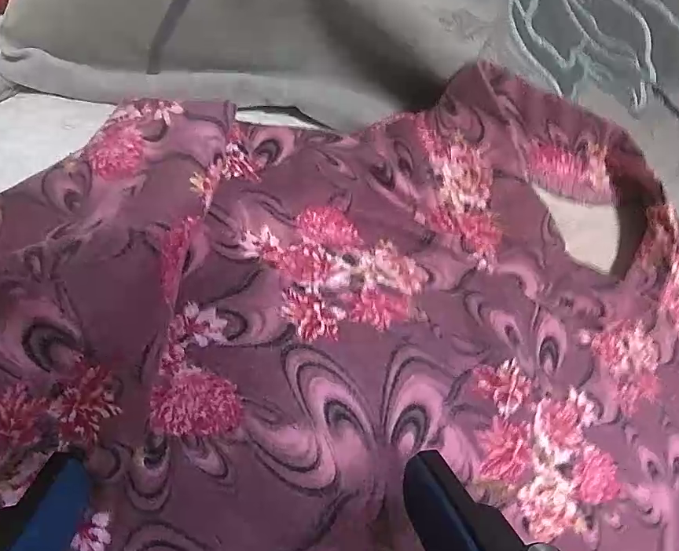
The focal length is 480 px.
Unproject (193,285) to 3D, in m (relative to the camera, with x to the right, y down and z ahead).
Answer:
(-0.047, 0.003, 0.154)

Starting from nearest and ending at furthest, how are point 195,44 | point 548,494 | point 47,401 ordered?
point 47,401 → point 548,494 → point 195,44

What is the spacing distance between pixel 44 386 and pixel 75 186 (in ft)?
0.267

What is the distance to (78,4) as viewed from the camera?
0.667 ft

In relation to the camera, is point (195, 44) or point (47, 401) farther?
point (195, 44)

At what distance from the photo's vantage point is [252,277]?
16.3 centimetres

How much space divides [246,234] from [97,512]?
0.107 m

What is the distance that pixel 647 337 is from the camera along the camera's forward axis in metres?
0.211

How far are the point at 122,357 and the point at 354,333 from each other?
0.075m

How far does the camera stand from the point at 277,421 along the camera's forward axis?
136 millimetres

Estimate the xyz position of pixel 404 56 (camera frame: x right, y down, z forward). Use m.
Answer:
(0.036, -0.109, 0.226)

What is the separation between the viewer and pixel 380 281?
0.583ft

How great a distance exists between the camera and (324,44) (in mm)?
223

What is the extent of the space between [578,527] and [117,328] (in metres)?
0.178

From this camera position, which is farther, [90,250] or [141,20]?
[141,20]

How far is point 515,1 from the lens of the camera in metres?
0.216

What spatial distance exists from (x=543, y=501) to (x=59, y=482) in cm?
15.7

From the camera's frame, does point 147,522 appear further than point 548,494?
No

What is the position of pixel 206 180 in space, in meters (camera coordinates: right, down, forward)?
(-0.043, -0.032, 0.155)

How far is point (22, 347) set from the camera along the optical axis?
0.350 feet

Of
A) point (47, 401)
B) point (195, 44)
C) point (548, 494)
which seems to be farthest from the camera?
point (195, 44)

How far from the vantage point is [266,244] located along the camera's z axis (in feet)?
0.569

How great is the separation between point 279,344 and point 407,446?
5.3 centimetres
